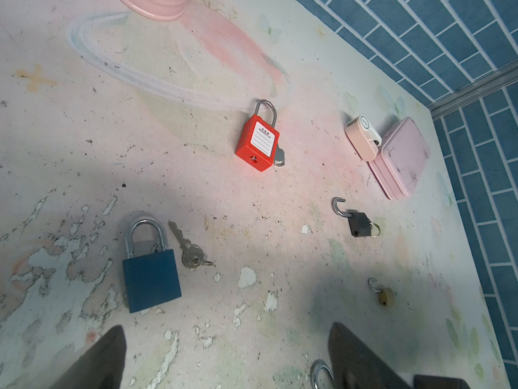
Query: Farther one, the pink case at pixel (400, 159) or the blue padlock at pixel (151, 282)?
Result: pink case
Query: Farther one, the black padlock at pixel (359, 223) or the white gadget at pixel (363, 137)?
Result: white gadget
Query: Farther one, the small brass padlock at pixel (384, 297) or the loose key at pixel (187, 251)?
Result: small brass padlock
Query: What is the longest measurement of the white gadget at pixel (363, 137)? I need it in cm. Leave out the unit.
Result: 6.6
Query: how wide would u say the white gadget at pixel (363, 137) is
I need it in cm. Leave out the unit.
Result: 4.2
